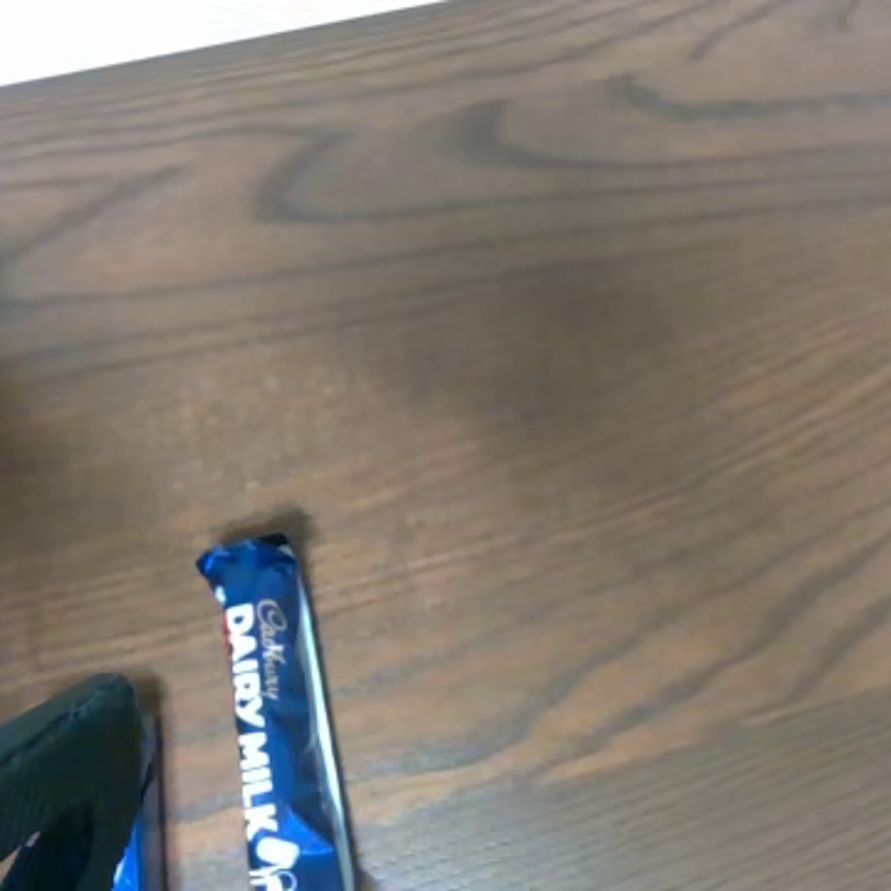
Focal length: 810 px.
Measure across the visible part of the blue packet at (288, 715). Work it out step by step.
Physical size ~ 3.2 cm
Edge pixels: (237, 724), (325, 710)
Apparent size = sqrt((325 - 237)**2 + (724 - 710)**2) = 89 px
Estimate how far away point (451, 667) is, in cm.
29.7
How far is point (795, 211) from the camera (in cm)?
35.9
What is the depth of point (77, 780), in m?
0.08
